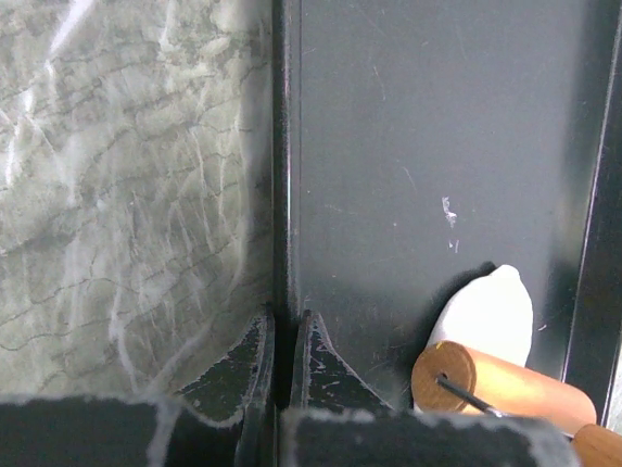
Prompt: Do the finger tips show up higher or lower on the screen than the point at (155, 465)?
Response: higher

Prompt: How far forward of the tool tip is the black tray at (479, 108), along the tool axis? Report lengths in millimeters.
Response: 95 millimeters

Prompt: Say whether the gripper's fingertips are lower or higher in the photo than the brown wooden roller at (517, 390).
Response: higher

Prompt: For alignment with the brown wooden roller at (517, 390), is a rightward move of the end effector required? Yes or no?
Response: yes

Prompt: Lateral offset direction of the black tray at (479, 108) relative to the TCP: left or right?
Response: right

